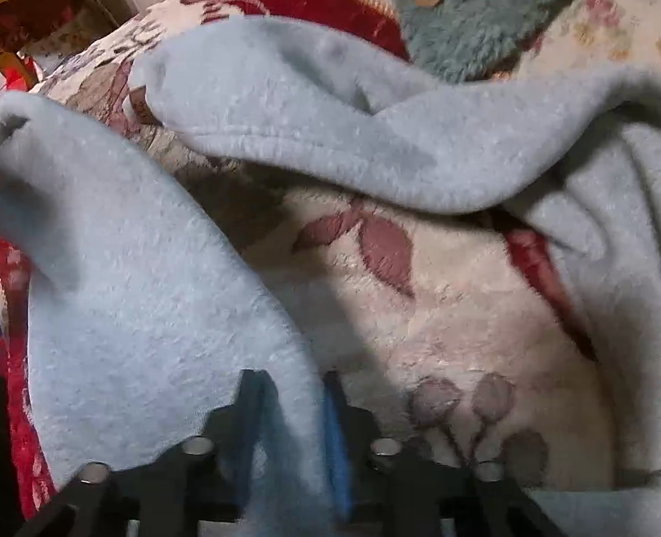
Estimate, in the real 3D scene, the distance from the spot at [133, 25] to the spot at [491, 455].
60.4 centimeters
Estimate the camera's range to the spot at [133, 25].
34.6 centimeters
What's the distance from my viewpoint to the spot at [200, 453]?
6.9 centimeters
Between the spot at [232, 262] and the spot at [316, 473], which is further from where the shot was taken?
The spot at [232, 262]
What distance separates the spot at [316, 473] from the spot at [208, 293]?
7.4 centimeters
